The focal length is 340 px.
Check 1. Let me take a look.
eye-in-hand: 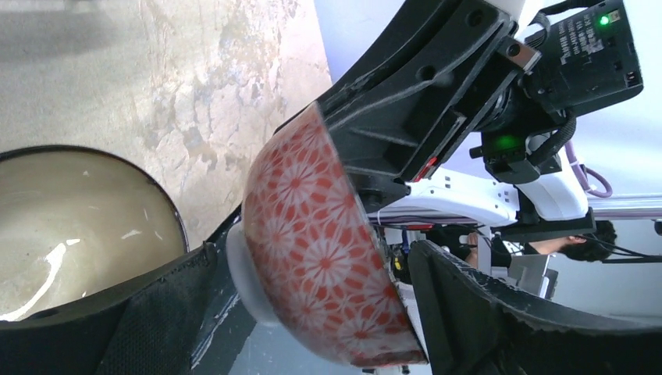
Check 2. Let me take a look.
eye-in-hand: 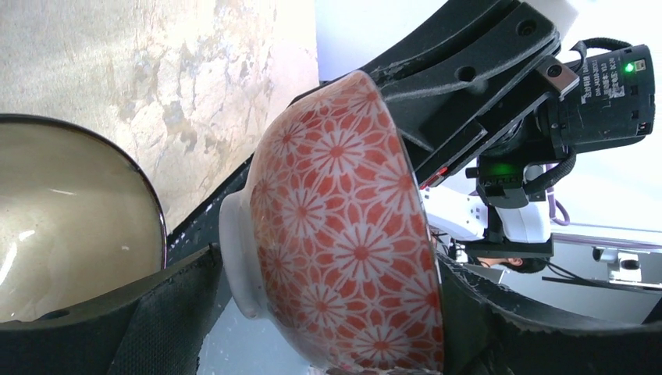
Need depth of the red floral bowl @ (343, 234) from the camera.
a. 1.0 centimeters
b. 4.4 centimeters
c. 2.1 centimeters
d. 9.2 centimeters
d. 9.2 centimeters
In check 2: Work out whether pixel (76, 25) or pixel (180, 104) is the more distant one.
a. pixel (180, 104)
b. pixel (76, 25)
a. pixel (180, 104)
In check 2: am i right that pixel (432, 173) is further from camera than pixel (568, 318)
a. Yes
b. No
a. Yes
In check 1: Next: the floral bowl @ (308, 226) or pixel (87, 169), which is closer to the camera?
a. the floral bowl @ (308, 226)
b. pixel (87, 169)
a. the floral bowl @ (308, 226)
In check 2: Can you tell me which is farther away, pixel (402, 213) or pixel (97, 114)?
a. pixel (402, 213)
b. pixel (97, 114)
b. pixel (97, 114)
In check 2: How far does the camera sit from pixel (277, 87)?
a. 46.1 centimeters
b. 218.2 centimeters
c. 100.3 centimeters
a. 46.1 centimeters
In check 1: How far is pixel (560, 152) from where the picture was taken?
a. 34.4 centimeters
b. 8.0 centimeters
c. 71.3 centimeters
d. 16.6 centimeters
a. 34.4 centimeters
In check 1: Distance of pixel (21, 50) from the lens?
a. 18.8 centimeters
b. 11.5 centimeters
a. 18.8 centimeters
